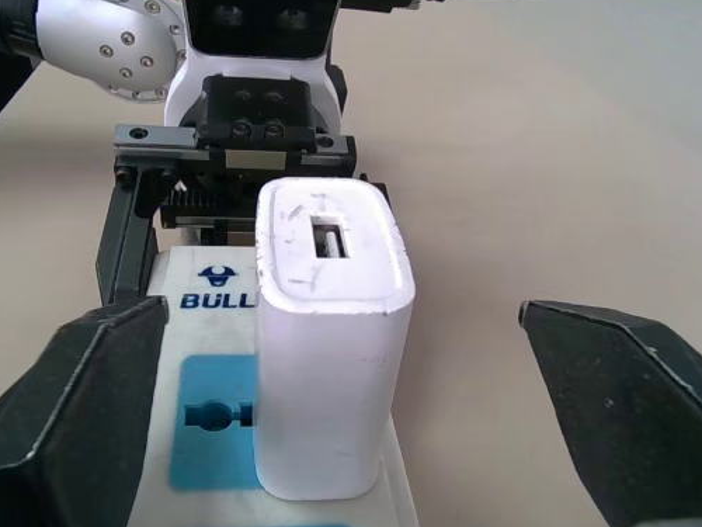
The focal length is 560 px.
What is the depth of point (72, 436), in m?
0.062
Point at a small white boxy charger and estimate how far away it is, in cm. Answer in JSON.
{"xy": [333, 264], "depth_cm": 9.5}
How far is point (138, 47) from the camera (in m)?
0.234
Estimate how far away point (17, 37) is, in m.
0.238
